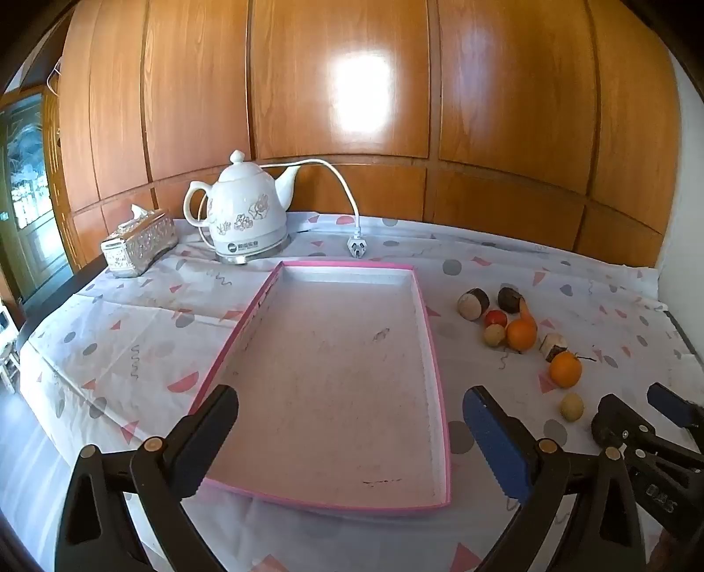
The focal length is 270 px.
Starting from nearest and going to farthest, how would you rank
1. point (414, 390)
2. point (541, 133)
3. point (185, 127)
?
point (414, 390), point (541, 133), point (185, 127)

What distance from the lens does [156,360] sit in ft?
0.833

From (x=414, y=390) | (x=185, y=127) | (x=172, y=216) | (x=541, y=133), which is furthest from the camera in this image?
(x=172, y=216)

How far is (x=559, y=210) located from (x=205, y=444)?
2.247 ft

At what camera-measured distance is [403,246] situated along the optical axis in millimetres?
487

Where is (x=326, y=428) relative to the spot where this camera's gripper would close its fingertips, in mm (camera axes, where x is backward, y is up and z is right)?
(-66, -62, -18)

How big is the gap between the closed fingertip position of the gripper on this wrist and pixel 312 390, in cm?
11.1

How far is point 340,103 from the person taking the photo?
0.423 m

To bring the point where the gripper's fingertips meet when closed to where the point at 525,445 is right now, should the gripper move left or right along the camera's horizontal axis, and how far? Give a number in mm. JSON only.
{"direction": "right", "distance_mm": 54}

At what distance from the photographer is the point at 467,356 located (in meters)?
0.265

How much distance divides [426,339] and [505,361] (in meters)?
0.102

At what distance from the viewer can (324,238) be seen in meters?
0.519

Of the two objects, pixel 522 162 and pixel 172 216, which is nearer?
pixel 522 162

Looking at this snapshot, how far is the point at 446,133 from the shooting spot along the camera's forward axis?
42.1cm

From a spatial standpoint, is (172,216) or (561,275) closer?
(561,275)

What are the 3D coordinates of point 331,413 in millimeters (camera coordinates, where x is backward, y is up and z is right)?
(-209, -88, -15)

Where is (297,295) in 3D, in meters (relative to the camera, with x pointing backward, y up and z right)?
(-0.351, 0.014, -0.069)

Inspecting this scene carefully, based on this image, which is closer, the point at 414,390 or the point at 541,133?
the point at 414,390

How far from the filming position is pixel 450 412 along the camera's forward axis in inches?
8.21

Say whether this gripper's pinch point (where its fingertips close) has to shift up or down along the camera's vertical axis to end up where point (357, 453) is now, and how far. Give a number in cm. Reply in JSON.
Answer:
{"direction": "down", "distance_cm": 7.4}

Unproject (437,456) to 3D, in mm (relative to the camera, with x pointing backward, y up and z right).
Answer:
(-162, -106, 62)

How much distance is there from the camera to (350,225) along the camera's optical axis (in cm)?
52.5

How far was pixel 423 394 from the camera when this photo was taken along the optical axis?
0.223 m

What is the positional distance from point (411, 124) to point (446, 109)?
7.9cm

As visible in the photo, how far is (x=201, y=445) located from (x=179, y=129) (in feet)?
2.484

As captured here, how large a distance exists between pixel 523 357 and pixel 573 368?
0.065 m

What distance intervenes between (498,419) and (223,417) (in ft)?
0.332
